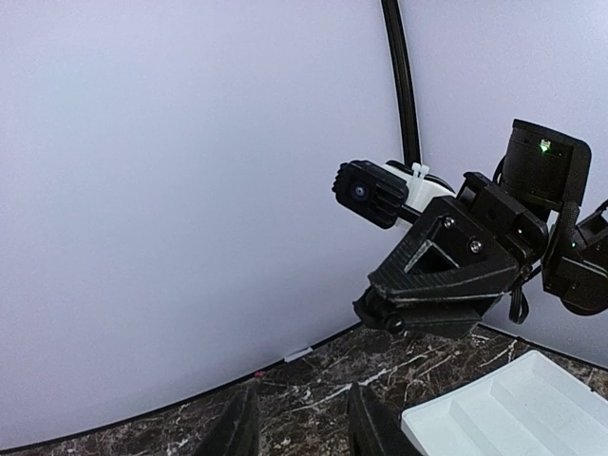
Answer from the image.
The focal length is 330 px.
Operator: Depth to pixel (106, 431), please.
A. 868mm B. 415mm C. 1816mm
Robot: B. 415mm
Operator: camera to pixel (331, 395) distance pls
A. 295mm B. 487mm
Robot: B. 487mm
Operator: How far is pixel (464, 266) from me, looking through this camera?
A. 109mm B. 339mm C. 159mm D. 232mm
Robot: C. 159mm
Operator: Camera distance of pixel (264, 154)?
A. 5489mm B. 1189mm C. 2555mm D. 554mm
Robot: D. 554mm
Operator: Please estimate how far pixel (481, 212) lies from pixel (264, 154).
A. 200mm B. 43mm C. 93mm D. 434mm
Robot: D. 434mm
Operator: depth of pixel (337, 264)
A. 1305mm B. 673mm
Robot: B. 673mm
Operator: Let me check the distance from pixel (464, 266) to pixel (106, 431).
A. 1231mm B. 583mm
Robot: B. 583mm
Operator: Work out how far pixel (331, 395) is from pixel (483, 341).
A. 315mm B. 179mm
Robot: A. 315mm
